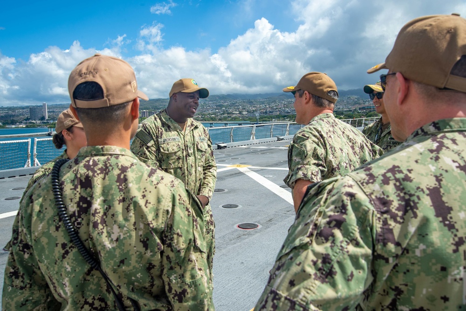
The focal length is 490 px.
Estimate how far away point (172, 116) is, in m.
3.20
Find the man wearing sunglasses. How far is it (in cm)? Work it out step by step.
Position in the image: (321, 137)
Endpoints: (297, 209), (318, 72)
Size in pixels = √((318 − 297)² + (209 − 72)²) = 139 px
True size ≈ 70.5 cm
Depth = focal length × true size ÷ size in pixels = 490 × 70.5 ÷ 139 = 248.5 cm
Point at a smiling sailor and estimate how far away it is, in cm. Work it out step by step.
Position in the image: (182, 147)
Endpoints: (171, 87), (210, 284)
Size in pixels = √((210 − 171)² + (284 − 87)²) = 201 px
True size ≈ 128.2 cm
Depth = focal length × true size ÷ size in pixels = 490 × 128.2 ÷ 201 = 312.5 cm
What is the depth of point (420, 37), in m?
1.37
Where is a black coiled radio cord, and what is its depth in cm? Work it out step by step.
Position in the image: (75, 234)
Endpoints: (51, 168), (121, 310)
Size in pixels = √((121 − 51)² + (310 − 168)²) = 158 px
True size ≈ 50.6 cm
Depth = focal length × true size ÷ size in pixels = 490 × 50.6 ÷ 158 = 156.9 cm
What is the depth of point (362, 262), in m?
1.27
